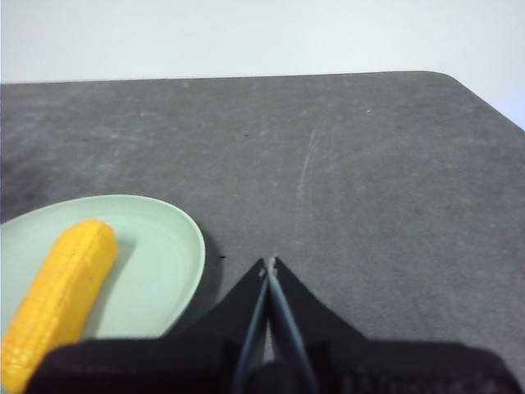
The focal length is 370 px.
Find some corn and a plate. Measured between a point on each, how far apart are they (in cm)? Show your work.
Corn: at (61, 291), depth ≈ 23.3 cm
Plate: at (164, 254), depth ≈ 30.9 cm
Difference in the image plane ≈ 4.4 cm
Depth difference = 30.9 - 23.3 = 7.6 cm
Straight-line distance = √(difference in the image plane² + depth difference²) = √(4.4² + 7.6²) = 8.8 cm
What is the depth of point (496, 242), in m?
0.313
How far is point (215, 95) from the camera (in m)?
0.654
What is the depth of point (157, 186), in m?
0.408
